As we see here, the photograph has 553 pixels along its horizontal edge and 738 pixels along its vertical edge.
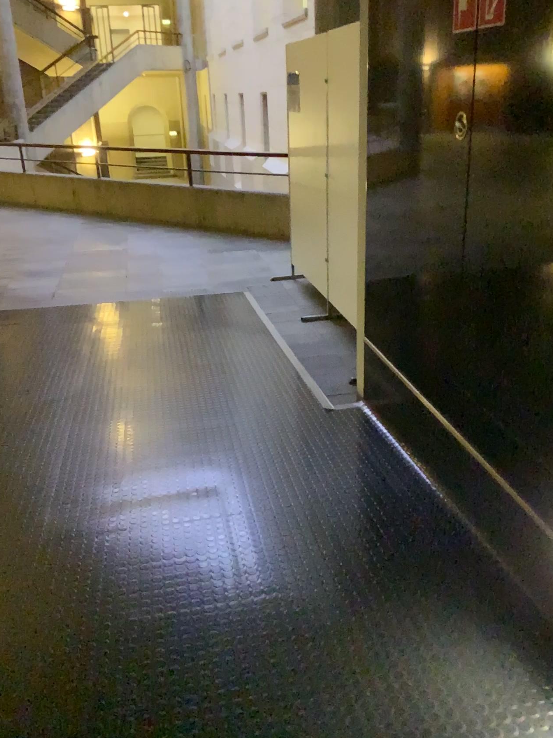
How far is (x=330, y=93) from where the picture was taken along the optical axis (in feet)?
13.9

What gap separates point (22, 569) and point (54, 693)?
23.0 inches

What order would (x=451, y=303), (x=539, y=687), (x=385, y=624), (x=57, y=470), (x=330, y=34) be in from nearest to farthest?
(x=539, y=687) → (x=385, y=624) → (x=451, y=303) → (x=57, y=470) → (x=330, y=34)

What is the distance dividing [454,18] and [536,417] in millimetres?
1154

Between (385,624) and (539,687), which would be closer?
(539,687)

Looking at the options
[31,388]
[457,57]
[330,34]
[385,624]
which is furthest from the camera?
[330,34]

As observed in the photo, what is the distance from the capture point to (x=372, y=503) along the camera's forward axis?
2436 millimetres

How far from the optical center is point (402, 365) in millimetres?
2804

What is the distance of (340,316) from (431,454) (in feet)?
7.91

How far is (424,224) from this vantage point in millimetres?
2299

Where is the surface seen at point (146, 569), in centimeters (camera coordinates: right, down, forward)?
(-40, 61, 214)

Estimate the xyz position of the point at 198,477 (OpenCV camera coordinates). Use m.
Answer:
(-0.30, 0.41, 2.69)

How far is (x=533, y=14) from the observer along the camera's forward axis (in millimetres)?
1591

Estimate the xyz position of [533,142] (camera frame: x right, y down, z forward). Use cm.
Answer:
(63, -55, 167)

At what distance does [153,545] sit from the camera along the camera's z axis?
88.7 inches

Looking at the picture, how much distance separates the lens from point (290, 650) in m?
1.77

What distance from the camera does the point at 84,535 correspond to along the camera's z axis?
233cm

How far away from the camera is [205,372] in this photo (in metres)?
3.85

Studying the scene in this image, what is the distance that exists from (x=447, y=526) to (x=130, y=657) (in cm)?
107

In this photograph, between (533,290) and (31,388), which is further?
(31,388)

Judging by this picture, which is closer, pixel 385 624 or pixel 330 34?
pixel 385 624

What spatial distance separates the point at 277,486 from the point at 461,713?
1.15m

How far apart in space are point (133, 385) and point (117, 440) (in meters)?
0.67
